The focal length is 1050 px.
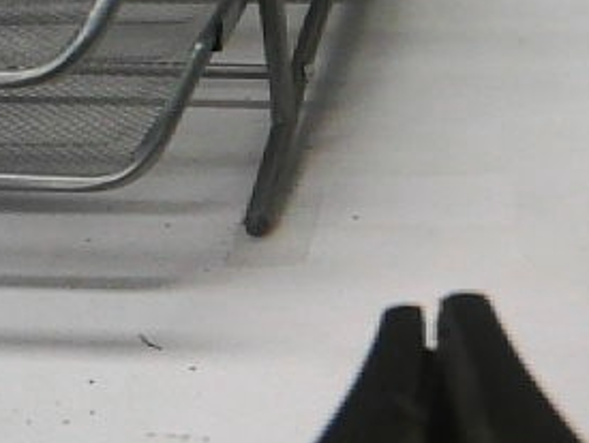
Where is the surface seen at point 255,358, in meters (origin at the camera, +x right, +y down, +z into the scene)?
(-0.012, 0.044, 0.360)

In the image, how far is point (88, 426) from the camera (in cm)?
34.9

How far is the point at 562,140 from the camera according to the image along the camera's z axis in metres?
0.426

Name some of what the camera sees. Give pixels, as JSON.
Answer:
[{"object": "rack", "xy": [285, 33]}]

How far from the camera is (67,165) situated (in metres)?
0.381

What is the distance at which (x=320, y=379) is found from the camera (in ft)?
1.142

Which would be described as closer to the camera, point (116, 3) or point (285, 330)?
point (116, 3)

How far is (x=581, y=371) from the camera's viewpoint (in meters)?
0.334

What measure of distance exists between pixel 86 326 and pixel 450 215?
0.446 ft

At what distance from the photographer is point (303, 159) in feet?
1.444

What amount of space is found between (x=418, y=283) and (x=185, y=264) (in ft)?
0.287

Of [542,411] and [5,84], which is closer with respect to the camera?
[542,411]

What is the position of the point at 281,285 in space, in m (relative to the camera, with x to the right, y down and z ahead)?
(-0.004, 0.023, 0.385)

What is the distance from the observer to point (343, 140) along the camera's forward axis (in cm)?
44.7

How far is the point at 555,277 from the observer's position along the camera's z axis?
366mm

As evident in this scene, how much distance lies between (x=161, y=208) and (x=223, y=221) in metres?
0.028

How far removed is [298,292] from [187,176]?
0.087 m

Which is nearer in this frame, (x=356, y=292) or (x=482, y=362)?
(x=482, y=362)
